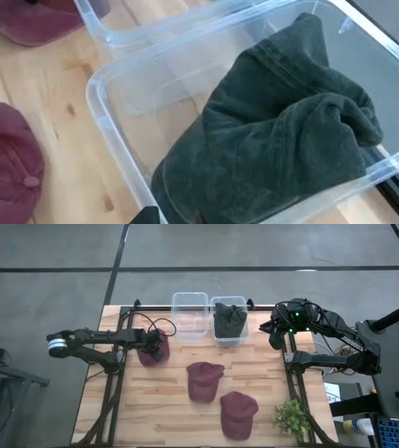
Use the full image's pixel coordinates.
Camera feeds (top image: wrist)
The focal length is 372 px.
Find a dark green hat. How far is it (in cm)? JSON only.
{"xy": [270, 155], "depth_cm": 26.5}
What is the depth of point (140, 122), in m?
0.47
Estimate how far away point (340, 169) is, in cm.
24.0
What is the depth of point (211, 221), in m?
0.10
